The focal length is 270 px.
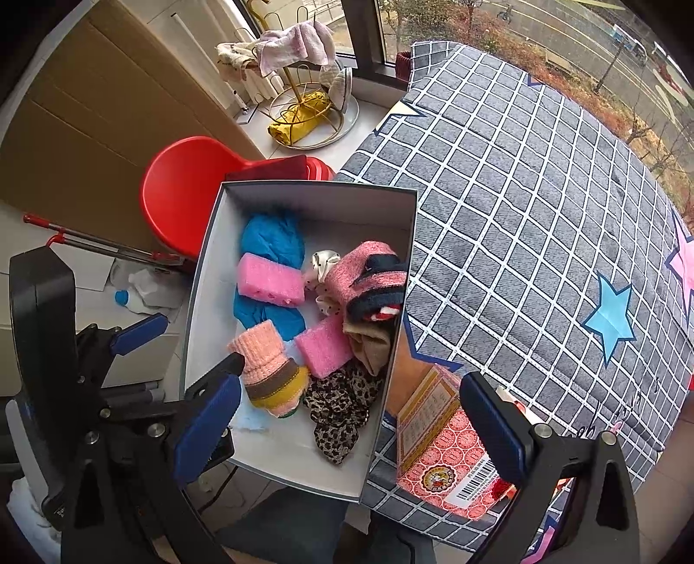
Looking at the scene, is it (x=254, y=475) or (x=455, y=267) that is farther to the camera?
(x=254, y=475)

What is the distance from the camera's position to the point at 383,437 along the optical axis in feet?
0.94

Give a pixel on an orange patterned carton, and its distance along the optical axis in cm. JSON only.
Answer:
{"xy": [443, 443], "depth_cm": 14.1}

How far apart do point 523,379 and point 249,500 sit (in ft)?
3.88

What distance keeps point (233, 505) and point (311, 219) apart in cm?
128.2

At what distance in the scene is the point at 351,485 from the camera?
0.21 m

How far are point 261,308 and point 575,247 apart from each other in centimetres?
40.9

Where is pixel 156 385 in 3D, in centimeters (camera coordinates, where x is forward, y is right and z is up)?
(95.7, -89.5, -41.5)

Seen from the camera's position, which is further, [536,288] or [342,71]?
[342,71]

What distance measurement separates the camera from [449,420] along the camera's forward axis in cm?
14.4

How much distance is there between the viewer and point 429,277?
299 millimetres

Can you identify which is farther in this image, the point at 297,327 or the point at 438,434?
the point at 297,327

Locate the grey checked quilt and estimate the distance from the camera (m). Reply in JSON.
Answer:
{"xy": [521, 217], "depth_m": 0.282}

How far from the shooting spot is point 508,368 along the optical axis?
0.27 meters

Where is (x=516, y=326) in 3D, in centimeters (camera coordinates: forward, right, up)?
(27.0, 19.7, -3.6)

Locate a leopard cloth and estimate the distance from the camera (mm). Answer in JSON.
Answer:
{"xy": [338, 412], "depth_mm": 258}

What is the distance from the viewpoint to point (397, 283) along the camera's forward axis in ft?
0.65

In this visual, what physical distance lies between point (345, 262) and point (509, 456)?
0.624 ft

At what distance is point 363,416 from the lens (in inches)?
10.48

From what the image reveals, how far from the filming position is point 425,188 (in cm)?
30.9
